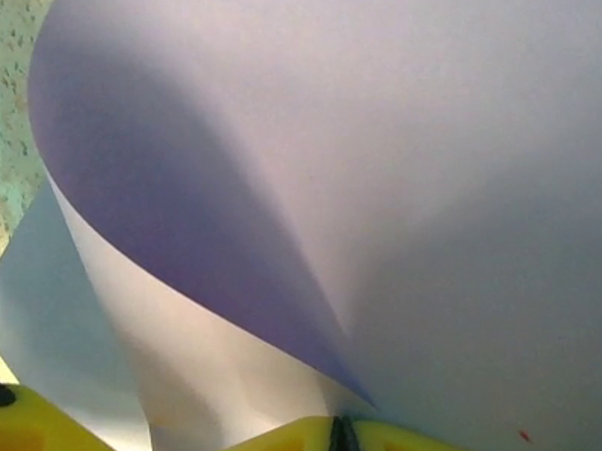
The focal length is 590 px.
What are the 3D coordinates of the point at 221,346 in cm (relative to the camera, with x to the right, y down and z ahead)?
(-1.4, 2.2, 10.9)

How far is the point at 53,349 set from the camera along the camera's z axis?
0.166 meters

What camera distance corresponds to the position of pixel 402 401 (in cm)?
8.2

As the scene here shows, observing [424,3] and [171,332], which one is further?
[171,332]

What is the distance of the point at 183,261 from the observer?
0.110 meters

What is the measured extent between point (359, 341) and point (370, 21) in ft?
0.143

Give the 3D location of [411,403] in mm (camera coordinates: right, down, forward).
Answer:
(15, 25, 81)

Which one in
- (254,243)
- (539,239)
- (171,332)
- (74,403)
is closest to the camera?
(539,239)

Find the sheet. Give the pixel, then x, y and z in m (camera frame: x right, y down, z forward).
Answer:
[456,130], at (0.017, -0.011, 0.066)

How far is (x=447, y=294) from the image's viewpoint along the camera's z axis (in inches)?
2.85

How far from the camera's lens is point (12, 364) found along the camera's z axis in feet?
0.621

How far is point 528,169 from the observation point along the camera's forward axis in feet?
0.200

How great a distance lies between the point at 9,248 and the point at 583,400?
0.153 metres

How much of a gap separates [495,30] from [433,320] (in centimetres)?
3.6

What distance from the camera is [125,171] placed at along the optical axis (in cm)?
11.6

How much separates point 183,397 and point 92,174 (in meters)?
0.050

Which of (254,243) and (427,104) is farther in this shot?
(254,243)

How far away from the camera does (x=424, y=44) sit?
0.065 metres
